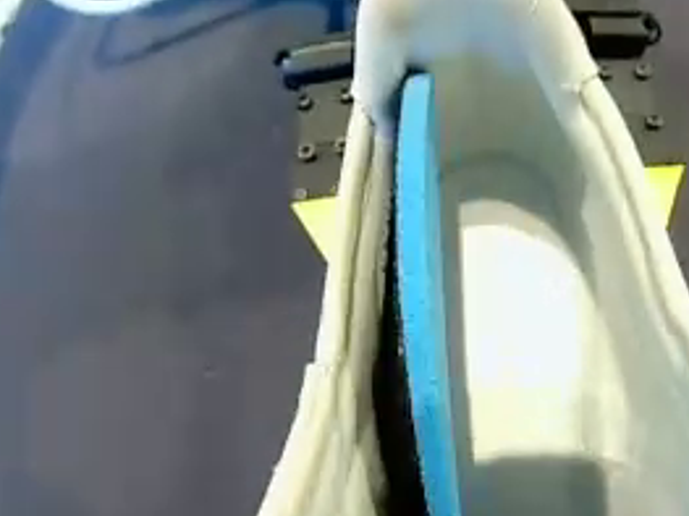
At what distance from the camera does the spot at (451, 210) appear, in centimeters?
15.0
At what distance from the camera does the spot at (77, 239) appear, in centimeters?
26.9
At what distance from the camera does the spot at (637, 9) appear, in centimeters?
15.9
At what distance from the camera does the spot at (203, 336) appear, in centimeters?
22.0
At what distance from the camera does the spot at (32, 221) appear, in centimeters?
29.1
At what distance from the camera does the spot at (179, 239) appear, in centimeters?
24.4
